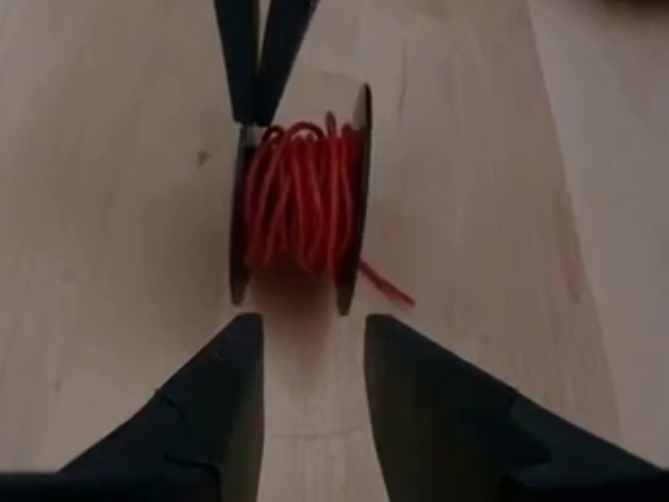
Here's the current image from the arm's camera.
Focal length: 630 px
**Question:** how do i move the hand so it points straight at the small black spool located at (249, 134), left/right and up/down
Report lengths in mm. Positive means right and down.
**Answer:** [-14, -20]

